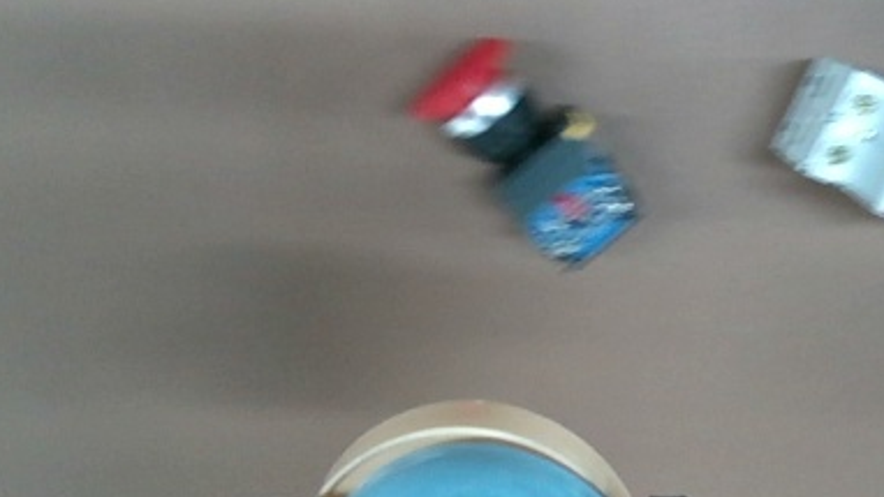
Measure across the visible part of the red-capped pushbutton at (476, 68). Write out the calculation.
Actual span ≈ 3.9 cm
Endpoints: (420, 119), (508, 41)
Span in pixels = sqrt((508 - 420)^2 + (119 - 41)^2) = 118 px
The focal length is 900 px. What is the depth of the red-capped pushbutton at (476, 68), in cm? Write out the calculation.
Depth = focal length * actual span / span in pixels = 900 * 3.9 / 118 = 29.7 cm
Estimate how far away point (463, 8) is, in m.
0.307
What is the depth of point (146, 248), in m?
0.328
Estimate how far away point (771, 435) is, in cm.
35.9
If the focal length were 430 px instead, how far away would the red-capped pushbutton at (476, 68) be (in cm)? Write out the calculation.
Depth = focal length * actual span / span in pixels = 430 * 3.9 / 118 = 14.2 cm
